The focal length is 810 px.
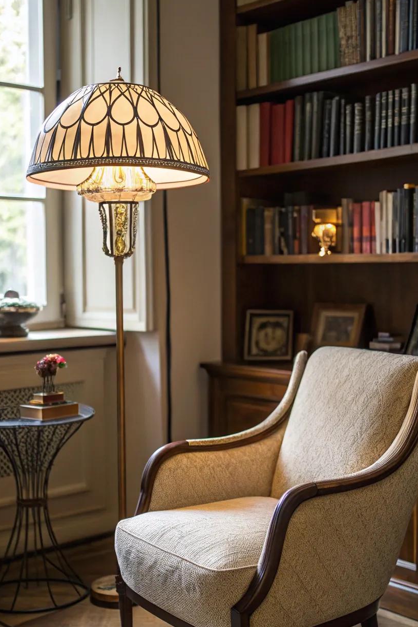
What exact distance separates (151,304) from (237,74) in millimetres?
1049

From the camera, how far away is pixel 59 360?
2.82m

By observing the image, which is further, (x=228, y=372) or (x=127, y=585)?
(x=228, y=372)

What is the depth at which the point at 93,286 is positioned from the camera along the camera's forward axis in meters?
3.52

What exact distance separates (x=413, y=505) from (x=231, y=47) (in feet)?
6.88

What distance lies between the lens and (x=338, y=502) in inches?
78.7

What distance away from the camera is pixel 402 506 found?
7.04ft

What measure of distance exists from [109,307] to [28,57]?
1.15 metres

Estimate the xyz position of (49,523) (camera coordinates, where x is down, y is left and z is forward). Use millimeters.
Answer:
(774, 585, 2962)

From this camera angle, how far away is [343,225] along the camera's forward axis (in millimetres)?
3184

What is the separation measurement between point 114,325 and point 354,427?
4.63ft

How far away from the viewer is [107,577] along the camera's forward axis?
2893mm

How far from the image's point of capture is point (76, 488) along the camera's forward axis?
3381 mm

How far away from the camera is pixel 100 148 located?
2228 mm

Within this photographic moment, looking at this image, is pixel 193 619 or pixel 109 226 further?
pixel 109 226

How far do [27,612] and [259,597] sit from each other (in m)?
1.14

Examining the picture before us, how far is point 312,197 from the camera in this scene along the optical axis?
11.1 ft

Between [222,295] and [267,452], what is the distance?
3.58ft

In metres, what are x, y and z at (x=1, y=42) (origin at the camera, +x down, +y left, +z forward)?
(-1.15, 0.88, 3.46)

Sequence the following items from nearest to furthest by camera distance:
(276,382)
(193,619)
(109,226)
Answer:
(193,619)
(109,226)
(276,382)

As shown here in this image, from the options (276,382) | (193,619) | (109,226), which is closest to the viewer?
(193,619)

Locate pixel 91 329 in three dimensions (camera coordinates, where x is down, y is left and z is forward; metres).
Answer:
(0.07, 0.51, 3.55)

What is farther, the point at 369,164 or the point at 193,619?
the point at 369,164
